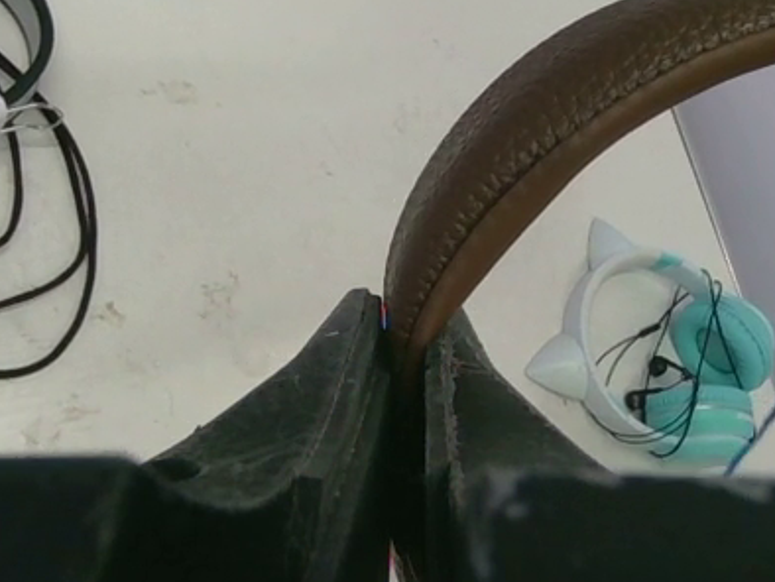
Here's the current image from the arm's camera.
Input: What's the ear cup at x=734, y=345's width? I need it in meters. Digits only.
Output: 0.086
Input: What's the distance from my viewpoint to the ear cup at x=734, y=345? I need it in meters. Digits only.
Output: 0.708
